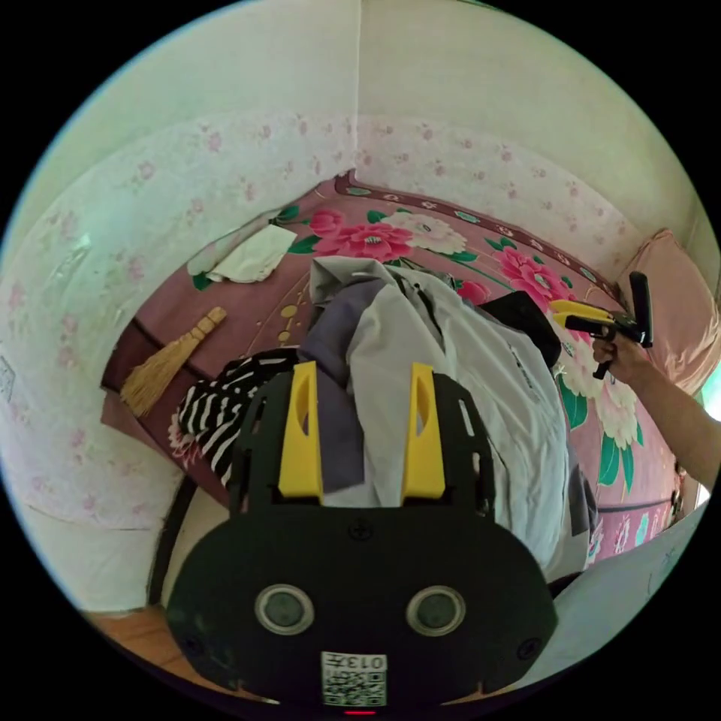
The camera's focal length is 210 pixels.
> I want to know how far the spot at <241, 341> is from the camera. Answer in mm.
around 454mm
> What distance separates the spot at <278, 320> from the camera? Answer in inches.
around 19.2in
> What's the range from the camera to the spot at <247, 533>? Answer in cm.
around 4.1cm
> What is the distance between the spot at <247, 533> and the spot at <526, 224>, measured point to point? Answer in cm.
around 176.4cm
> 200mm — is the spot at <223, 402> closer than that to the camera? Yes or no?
no
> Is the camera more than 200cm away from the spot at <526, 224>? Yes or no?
no
